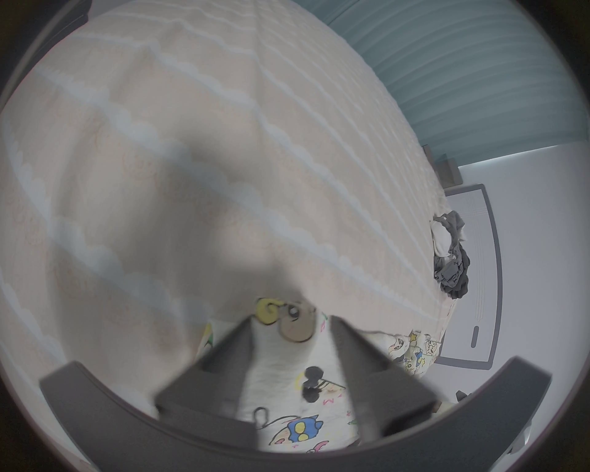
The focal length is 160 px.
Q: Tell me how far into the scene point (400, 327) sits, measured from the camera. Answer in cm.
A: 25.2 cm, roughly.
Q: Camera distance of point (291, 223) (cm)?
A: 12.7 cm from the camera.
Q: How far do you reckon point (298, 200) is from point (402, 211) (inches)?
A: Estimated: 11.3 in.
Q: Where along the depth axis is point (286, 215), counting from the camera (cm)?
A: I'd say 12.6 cm.
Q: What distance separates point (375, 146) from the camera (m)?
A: The camera is 0.270 m from point (375, 146).
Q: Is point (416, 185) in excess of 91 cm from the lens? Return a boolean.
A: false
